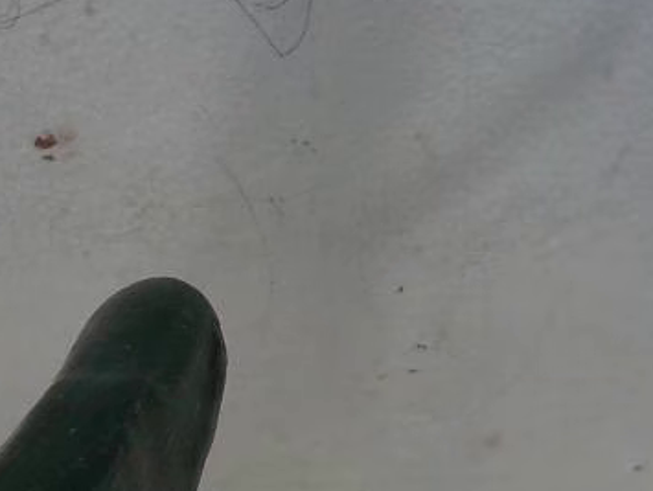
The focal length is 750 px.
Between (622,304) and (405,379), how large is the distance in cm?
12.1

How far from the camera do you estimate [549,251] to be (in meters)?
0.339

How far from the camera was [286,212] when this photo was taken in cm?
33.8

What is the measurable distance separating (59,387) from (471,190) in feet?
0.860

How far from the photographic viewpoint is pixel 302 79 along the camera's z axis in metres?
0.298

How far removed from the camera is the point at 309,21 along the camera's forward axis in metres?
0.283

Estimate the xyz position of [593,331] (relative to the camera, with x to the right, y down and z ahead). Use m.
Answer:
(0.135, 0.044, 0.368)

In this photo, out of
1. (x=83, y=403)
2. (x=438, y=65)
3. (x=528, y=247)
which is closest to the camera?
(x=83, y=403)

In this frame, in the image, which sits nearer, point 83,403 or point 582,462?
point 83,403

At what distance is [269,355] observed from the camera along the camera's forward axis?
1.308ft

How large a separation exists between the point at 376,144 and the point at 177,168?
3.32 inches

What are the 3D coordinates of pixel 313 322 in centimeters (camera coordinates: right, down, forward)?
(-0.6, 3.9, 38.0)

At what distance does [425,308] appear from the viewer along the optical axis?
1.206 ft

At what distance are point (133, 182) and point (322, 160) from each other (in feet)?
0.270

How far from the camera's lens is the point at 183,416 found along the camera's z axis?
0.279 feet

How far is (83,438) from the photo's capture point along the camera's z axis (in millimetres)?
68

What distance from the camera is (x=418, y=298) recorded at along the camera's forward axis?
1.196 feet

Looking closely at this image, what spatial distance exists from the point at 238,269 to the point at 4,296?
4.64 inches

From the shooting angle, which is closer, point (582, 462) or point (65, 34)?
point (65, 34)

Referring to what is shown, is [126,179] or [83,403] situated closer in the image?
[83,403]

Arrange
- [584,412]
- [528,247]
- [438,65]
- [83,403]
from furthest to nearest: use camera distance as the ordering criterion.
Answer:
1. [584,412]
2. [528,247]
3. [438,65]
4. [83,403]

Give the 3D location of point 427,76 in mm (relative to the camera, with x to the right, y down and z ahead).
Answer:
(39, -64, 292)

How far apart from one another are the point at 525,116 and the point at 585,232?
0.220 ft
